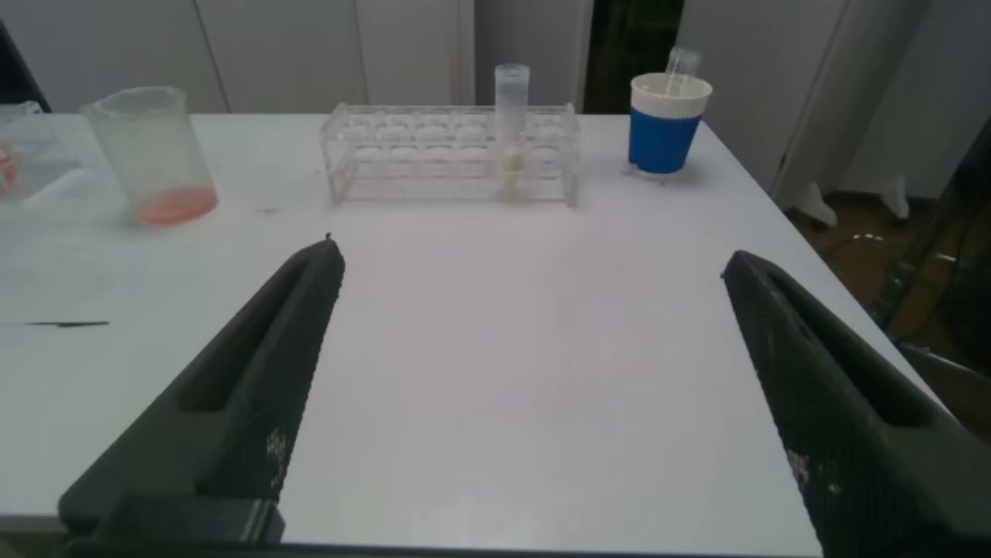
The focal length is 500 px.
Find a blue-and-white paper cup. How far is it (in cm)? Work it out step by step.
Pixel: (666, 115)
Edges: (631, 123), (697, 125)
Apparent size = √((697 − 631)² + (125 − 123)²) = 66 px
True size ≈ 6.4 cm
Distance from the camera = focal length × true size ÷ apparent size = 500 × 6.4 ÷ 66 = 48.5 cm
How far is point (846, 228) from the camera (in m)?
1.679
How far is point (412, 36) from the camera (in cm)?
113.4
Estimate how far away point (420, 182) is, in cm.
48.8
